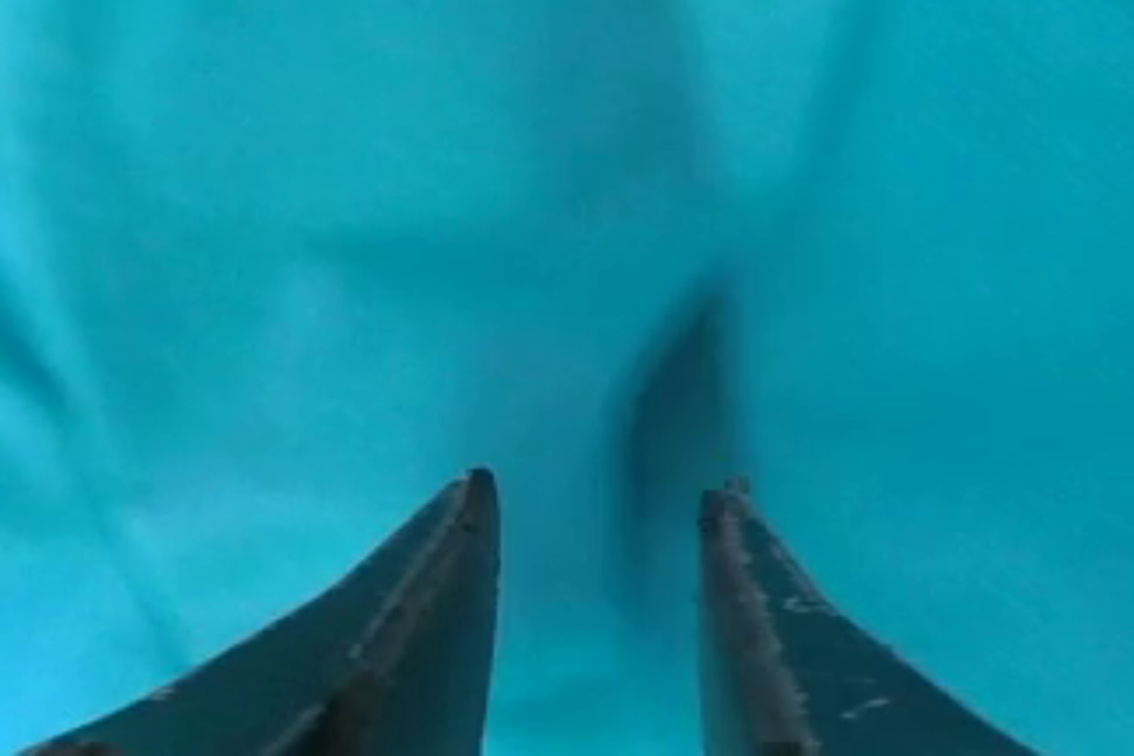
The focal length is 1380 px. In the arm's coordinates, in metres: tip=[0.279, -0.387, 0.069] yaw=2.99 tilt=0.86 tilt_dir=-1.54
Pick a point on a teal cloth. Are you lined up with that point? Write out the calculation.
Teal cloth: at (1062, 43)
Spot straight below the gripper: (683, 467)
Gap right in the picture ≈ 0.052 m
Gap up in the picture ≈ 0.059 m
Picture right, in the arm's axes = (cos(yaw), sin(yaw)) = (cos(2.99), sin(2.99)) = (-0.989, 0.151)
Picture up, in the arm's axes = (-sin(yaw), cos(yaw)) = (-0.151, -0.989)
Move = gap right · picture right + gap up · picture up = 0.052 · (-0.989, 0.151) + 0.059 · (-0.151, -0.989) = (-0.060, -0.050) m
New position = tip + move = (0.279, -0.387) + (-0.060, -0.050) = (0.219, -0.437) m
Length of the move = √((-0.060)² + (-0.050)²) = 0.078 m
Lined up (within 0.02 m)? 0.078 ≥ 0.02, so no
